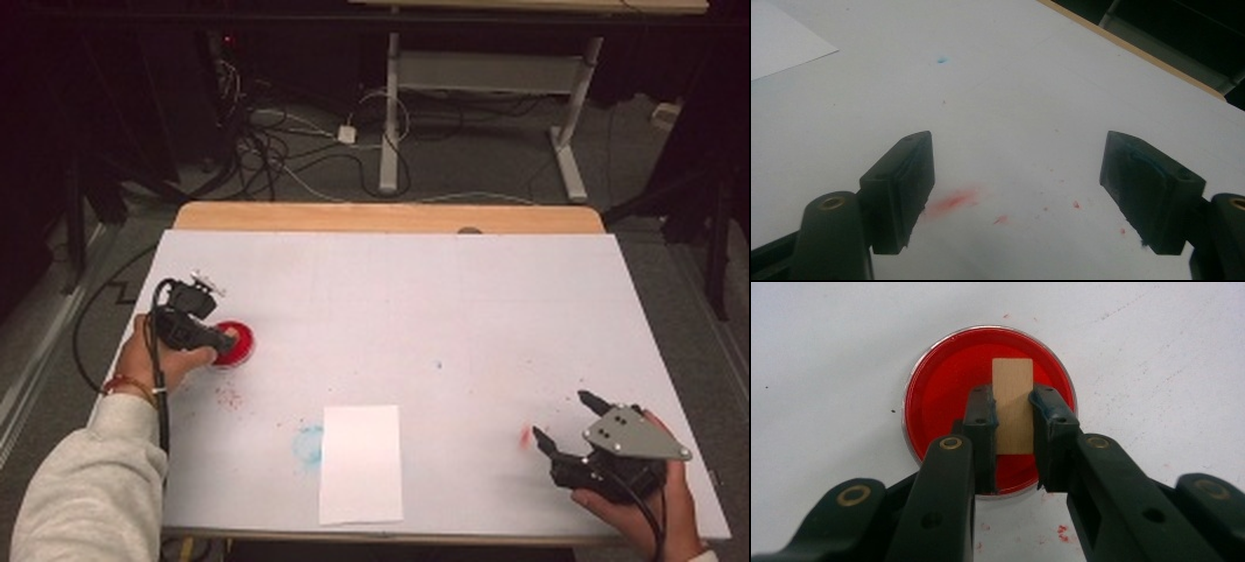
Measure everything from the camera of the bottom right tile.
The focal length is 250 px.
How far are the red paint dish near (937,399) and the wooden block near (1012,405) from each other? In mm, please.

Approximately 35 millimeters

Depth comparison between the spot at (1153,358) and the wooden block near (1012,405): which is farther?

The spot at (1153,358)

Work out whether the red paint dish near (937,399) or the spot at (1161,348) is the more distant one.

The spot at (1161,348)

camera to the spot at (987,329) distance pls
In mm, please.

Approximately 113 millimeters

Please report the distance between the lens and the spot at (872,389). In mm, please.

Approximately 123 millimeters

